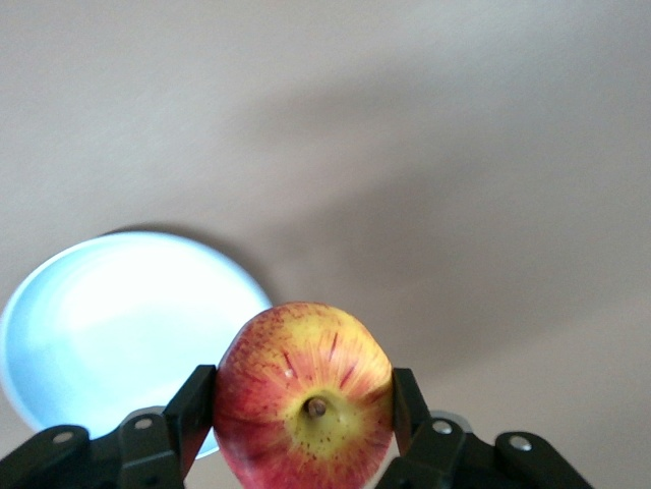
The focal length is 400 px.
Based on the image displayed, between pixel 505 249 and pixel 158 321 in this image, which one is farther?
pixel 505 249

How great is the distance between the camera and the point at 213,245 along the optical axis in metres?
0.304

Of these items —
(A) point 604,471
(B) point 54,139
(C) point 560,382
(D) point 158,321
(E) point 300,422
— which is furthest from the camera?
(A) point 604,471

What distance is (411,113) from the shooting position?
11.69 inches

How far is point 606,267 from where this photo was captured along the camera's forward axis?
35.8 centimetres

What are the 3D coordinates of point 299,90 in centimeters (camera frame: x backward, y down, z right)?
(-28.2, -11.4, -2.1)

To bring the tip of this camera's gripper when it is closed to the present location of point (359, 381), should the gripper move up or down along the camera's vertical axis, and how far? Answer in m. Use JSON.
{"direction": "up", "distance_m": 0.018}

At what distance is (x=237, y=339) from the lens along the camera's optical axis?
5.51 inches

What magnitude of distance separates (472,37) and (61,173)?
1.023ft

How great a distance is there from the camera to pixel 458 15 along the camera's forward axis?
0.925 feet

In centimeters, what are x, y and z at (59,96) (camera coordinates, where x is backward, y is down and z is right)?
(-26.3, -10.3, -18.1)

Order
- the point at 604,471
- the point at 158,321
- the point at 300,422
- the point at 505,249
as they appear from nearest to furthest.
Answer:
the point at 300,422 < the point at 158,321 < the point at 505,249 < the point at 604,471

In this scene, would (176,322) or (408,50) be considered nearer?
(408,50)

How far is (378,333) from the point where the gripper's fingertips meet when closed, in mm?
190

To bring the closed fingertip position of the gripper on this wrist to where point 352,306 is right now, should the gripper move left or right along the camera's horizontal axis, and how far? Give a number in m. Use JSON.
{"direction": "right", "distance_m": 0.030}

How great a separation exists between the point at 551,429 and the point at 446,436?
1.250 feet

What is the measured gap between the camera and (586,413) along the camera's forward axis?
0.403m

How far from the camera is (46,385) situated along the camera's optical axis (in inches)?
12.03

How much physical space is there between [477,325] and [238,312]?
0.212m

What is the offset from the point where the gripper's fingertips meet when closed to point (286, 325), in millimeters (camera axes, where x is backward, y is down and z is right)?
(31, -36, -4)

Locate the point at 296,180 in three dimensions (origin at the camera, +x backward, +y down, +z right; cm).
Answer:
(-29.9, -5.2, -2.4)

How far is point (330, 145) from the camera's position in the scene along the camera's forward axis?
0.295 m

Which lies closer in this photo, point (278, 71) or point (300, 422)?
point (300, 422)

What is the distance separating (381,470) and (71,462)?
0.641ft

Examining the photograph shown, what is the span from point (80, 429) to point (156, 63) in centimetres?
24.0

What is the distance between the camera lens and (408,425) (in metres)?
0.121

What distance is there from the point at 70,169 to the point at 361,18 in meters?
0.231
